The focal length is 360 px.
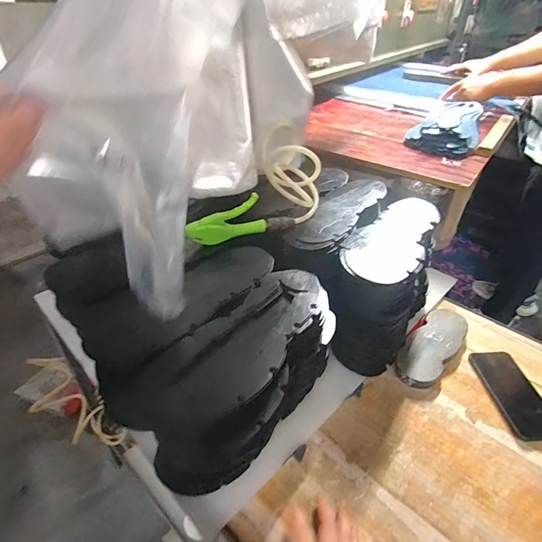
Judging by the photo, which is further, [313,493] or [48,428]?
[48,428]

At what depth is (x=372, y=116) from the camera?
45.44 inches

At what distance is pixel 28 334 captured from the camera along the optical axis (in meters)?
1.49

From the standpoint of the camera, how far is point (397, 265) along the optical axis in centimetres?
53.2

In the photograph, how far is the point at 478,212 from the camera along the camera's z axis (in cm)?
192.9

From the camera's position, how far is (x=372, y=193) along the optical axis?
70.8cm

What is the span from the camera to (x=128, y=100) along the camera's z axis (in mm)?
320

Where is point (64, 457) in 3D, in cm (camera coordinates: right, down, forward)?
(-66.9, 60.4, 115.4)

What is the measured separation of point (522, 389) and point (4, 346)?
5.695 ft

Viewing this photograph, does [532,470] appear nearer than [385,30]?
Yes

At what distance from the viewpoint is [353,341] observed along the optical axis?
0.60 m

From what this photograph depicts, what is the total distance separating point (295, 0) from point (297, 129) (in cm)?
24.6

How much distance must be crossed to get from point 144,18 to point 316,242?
1.196 ft

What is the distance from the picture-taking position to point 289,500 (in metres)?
0.46

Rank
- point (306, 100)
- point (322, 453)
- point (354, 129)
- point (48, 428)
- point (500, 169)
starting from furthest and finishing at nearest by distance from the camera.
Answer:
point (500, 169) > point (48, 428) > point (354, 129) > point (306, 100) > point (322, 453)

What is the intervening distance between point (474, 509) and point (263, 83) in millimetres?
696

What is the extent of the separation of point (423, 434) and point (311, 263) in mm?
308

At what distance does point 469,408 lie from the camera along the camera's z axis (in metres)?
0.57

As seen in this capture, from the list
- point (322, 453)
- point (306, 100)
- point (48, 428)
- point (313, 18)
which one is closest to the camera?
point (313, 18)

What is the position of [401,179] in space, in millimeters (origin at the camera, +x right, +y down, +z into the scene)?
(302, -213, 826)

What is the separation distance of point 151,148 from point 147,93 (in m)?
0.05

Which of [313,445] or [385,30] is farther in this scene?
[385,30]

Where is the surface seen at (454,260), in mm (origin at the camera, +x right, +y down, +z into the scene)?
(1044, -57, 2028)
